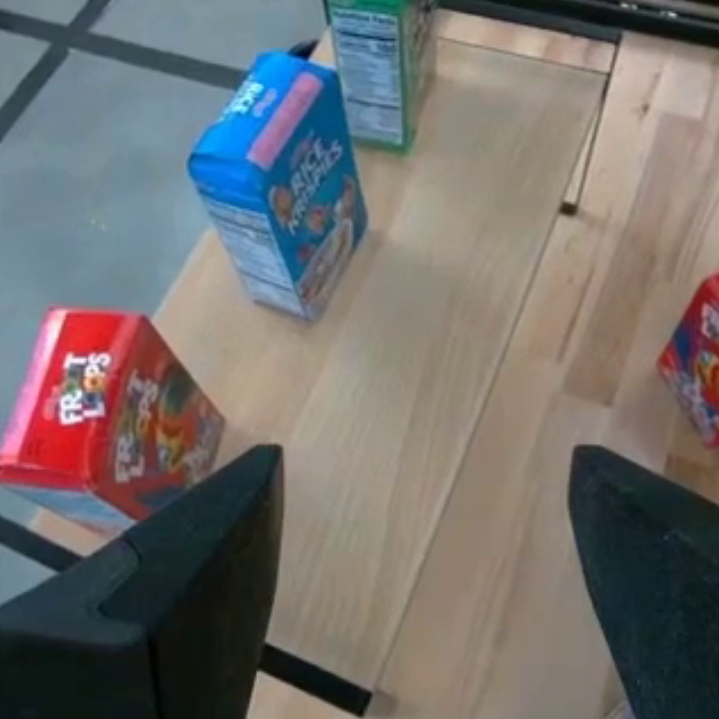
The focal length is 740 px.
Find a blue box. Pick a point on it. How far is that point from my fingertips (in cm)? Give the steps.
Where the fingertips would meet: pixel (437, 481), depth ≈ 11.0 cm
Blue box: pixel (271, 162), depth ≈ 31.4 cm
Forward = object depth − fingertip depth = 31.4 − 11.0 = 20.4 cm
Right of the fingertips ≈ -5.2 cm
Down from the fingertips ≈ -10.1 cm
Total distance = √(forward² + right² + down²) = √(20.4² + (-5.2)² + (-10.1)²) = 23.3 cm
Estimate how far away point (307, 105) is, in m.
0.326
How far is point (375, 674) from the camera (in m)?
0.332
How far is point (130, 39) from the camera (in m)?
2.049
